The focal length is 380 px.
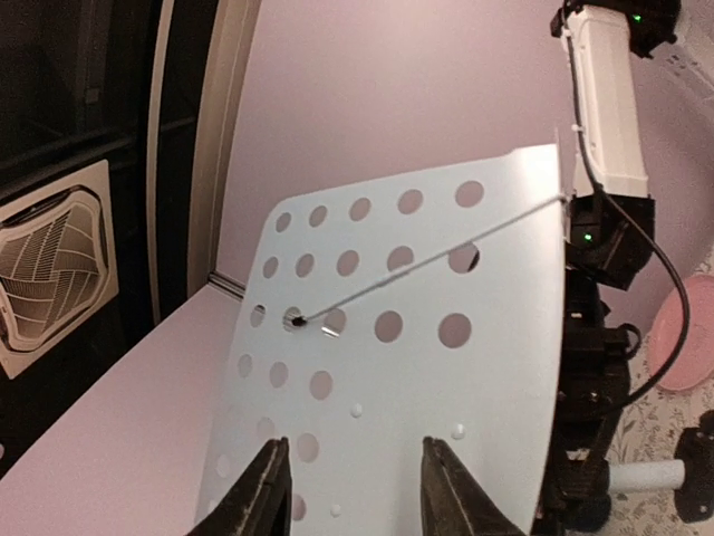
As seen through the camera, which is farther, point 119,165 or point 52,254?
point 119,165

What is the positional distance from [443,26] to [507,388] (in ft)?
1.885

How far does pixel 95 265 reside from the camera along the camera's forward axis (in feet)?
6.388

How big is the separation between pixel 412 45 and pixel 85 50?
172.3 centimetres

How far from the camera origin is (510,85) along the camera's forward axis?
0.531 meters

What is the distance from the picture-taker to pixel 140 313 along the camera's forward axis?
2685mm

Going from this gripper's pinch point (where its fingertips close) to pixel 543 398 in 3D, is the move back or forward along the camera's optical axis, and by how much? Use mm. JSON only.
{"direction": "forward", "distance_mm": 59}

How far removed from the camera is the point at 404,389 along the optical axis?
0.200 metres

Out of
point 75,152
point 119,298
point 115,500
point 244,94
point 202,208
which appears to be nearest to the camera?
point 115,500

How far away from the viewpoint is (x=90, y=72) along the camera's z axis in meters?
1.418

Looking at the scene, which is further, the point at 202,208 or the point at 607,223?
the point at 202,208

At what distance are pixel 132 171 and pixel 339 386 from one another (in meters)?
2.244

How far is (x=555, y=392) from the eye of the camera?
0.151 meters

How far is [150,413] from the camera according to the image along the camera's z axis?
60.1 cm

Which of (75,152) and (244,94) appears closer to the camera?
(244,94)

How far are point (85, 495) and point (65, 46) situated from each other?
1.822m

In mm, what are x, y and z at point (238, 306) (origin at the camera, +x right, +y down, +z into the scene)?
(-279, 104, 887)

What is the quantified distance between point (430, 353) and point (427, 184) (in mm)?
108

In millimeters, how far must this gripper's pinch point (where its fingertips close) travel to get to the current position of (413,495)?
105

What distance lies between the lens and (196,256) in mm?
2980

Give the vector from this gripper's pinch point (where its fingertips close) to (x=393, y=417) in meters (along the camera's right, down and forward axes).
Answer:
(0.021, 0.032, 0.103)

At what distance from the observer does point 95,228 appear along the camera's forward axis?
182.2 centimetres

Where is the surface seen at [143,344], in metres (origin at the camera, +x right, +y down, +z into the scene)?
(-0.450, 0.173, 0.718)

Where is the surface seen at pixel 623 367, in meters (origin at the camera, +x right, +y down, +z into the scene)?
(0.167, 0.065, 0.190)

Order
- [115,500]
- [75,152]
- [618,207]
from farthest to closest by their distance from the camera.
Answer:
[75,152], [115,500], [618,207]

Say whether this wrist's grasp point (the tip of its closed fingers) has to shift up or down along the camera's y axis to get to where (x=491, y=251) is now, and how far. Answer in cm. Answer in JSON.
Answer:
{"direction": "up", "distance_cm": 5.8}

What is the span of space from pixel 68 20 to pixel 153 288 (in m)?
1.888
